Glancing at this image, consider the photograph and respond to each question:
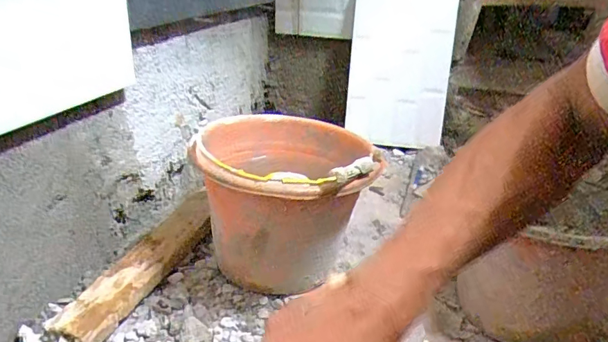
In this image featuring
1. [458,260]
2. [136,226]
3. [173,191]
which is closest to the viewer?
[458,260]

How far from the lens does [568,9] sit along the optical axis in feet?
6.154

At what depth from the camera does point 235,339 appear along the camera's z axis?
584mm

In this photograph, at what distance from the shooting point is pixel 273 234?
0.578 meters

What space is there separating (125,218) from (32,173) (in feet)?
0.794

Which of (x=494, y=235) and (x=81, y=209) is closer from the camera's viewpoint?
(x=494, y=235)

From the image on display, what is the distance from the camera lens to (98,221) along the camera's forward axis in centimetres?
68.7

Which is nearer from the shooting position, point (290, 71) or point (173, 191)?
point (173, 191)

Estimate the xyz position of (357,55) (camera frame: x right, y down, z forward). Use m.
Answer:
(0.146, -0.315, 1.232)

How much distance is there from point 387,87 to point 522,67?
78.0cm

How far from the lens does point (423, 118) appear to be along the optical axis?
1262 millimetres

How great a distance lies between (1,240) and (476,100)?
1.442m

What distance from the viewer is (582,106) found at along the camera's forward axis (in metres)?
0.350

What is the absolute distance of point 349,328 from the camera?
0.992 feet

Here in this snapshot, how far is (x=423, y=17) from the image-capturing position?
1288 millimetres

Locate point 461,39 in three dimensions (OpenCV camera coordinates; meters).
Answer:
(0.430, -0.358, 1.239)

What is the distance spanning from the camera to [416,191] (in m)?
1.061

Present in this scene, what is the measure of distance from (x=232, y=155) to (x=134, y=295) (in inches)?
10.30

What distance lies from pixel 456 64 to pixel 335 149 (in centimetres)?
65.3

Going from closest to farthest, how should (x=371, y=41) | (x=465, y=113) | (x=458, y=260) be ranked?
(x=458, y=260) < (x=371, y=41) < (x=465, y=113)

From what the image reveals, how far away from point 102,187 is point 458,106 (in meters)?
1.072

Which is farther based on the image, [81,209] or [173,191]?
[173,191]

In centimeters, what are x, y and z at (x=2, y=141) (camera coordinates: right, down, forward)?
(-32.5, -3.2, 48.9)
